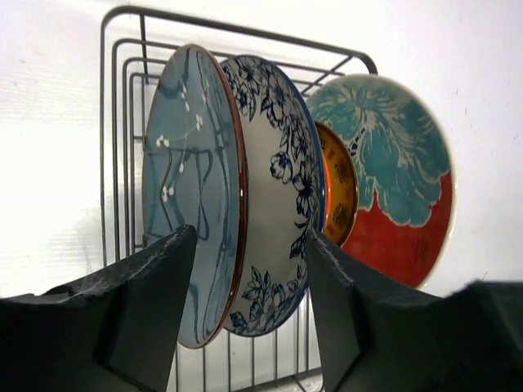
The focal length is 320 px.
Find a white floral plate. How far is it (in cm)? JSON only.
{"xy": [280, 134], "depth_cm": 21.5}
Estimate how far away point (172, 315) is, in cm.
11.6
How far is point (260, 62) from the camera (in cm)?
21.5
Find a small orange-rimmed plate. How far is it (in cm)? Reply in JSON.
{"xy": [340, 171], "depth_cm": 29.5}
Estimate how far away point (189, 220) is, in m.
0.22
